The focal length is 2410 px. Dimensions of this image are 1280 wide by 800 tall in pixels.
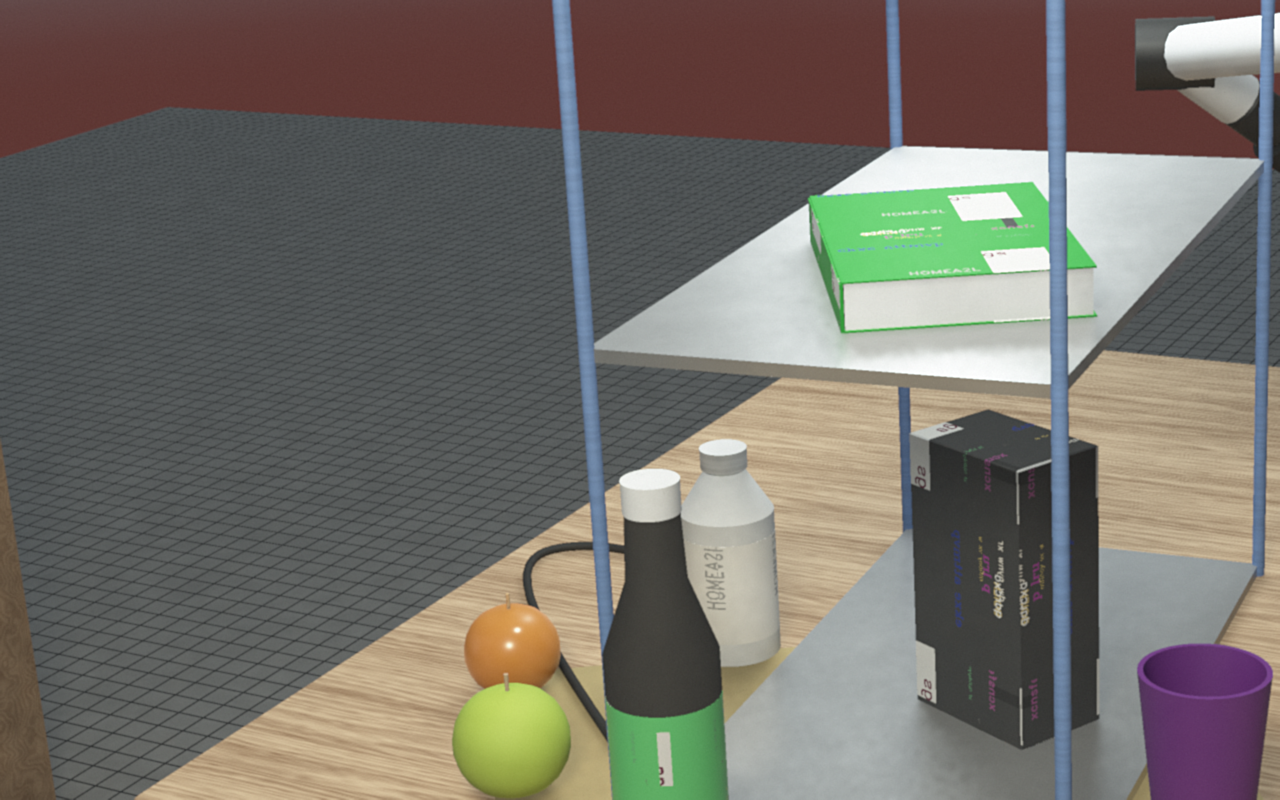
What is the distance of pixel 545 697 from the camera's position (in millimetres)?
1369

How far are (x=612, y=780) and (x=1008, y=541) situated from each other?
0.27 m

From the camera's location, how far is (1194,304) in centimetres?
475.0

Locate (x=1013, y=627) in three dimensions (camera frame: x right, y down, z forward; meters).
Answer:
(0.211, 0.128, 1.357)

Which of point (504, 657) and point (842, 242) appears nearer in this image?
point (842, 242)

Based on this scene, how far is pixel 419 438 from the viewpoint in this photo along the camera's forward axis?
4.27 metres

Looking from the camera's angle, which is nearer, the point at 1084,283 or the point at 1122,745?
the point at 1084,283

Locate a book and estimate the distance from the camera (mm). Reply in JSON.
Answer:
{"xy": [942, 257], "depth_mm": 1249}

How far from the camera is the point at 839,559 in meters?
1.69

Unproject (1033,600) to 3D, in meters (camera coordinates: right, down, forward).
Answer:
(0.221, 0.113, 1.353)

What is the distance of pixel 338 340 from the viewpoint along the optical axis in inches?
192.61

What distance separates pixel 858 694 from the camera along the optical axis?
146.2 centimetres

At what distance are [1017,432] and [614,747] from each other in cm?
32.2

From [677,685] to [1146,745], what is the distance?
0.25 m

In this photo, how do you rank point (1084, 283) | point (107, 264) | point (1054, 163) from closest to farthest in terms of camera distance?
point (1054, 163), point (1084, 283), point (107, 264)

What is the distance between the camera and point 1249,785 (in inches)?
48.38

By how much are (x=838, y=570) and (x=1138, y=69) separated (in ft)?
1.58

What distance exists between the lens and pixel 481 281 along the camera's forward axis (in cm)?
526.0
